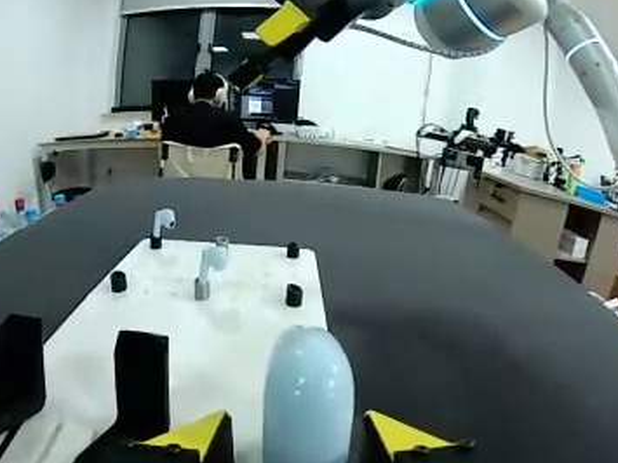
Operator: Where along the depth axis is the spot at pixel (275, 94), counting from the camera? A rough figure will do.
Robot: 254 cm
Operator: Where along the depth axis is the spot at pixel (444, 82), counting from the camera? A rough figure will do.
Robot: 272 cm
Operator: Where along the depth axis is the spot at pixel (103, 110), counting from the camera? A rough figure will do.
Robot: 270 cm
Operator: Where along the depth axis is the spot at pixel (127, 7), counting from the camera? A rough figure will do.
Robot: 248 cm
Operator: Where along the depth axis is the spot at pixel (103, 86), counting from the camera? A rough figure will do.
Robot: 264 cm
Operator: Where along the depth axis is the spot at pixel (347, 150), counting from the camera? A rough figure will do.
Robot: 275 cm
